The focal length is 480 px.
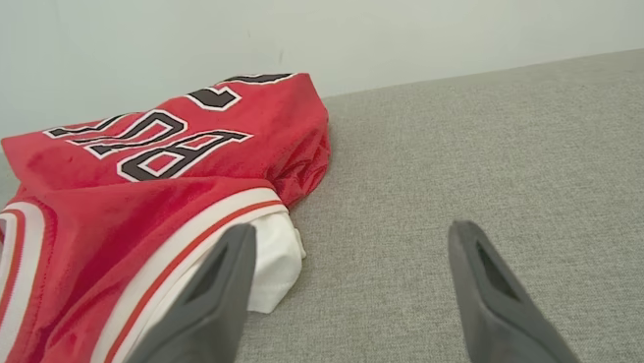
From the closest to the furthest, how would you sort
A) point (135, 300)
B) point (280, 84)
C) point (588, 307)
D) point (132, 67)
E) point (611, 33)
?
point (588, 307) → point (135, 300) → point (280, 84) → point (611, 33) → point (132, 67)

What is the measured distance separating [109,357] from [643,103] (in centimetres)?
39.0

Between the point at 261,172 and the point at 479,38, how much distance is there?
1.534 feet

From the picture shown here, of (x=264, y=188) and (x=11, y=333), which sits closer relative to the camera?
(x=11, y=333)

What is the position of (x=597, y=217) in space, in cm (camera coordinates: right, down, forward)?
(15.4, 2.0, 25.3)

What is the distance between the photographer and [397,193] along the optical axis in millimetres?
311

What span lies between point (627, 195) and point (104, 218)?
0.923 feet

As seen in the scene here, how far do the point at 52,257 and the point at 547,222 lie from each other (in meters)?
0.252

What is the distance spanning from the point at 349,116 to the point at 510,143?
152 millimetres

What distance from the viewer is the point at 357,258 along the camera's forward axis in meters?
0.269

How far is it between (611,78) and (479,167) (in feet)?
0.621

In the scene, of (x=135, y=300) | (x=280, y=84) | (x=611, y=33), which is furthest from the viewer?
(x=611, y=33)

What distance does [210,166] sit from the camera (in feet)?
0.903

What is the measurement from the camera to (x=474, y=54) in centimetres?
65.1

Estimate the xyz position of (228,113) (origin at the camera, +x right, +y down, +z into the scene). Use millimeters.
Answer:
(-58, -42, 314)

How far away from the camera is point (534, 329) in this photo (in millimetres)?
74

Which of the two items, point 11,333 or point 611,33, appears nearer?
point 11,333

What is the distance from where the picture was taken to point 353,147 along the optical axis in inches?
14.85

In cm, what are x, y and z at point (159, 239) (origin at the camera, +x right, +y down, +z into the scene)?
(-7.9, 2.9, 24.3)

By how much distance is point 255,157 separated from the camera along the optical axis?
288 millimetres

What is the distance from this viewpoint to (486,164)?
1.038 feet

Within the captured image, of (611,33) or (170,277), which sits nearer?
(170,277)

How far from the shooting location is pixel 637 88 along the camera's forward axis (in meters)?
0.373
